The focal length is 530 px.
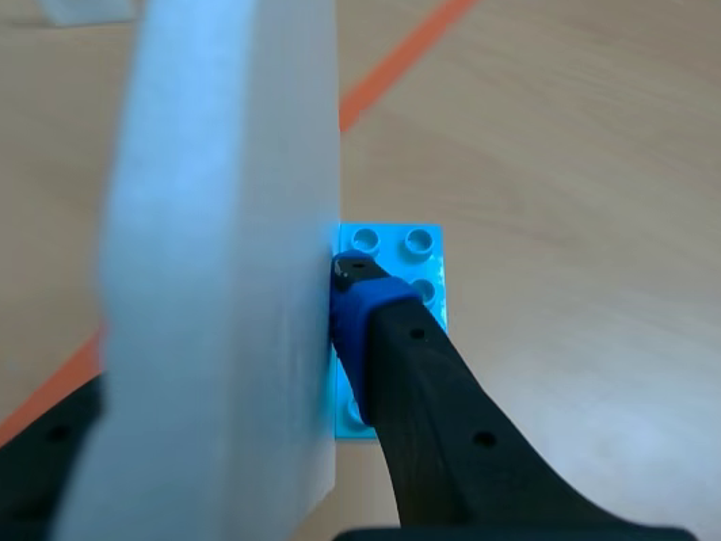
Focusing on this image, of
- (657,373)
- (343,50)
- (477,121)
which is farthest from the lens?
(343,50)

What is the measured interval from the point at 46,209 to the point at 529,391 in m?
0.283

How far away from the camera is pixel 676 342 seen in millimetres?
269

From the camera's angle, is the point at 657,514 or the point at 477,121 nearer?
the point at 657,514

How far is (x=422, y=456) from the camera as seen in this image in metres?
0.075

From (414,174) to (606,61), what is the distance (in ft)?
0.615

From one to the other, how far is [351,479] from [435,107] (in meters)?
0.241

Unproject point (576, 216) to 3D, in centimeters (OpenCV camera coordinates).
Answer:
(12.7, -3.2, 30.9)

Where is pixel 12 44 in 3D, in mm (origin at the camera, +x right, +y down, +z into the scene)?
(-255, -166, 384)

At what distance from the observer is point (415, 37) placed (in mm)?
393

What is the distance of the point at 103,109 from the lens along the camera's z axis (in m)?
0.348

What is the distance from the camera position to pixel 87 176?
0.318 m

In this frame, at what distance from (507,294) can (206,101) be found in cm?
24.2

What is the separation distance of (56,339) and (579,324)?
265 millimetres

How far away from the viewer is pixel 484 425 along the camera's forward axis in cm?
7.1

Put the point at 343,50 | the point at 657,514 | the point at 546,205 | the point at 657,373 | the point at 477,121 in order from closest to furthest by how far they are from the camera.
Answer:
the point at 657,514, the point at 657,373, the point at 546,205, the point at 477,121, the point at 343,50

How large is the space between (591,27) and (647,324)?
0.840 ft

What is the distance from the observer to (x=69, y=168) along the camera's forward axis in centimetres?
32.1

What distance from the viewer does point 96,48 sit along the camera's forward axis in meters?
0.381

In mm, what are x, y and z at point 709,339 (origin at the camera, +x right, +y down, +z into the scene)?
(180, 36, 269)

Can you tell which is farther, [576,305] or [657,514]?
[576,305]

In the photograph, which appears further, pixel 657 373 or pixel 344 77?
pixel 344 77

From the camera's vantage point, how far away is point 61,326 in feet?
0.879
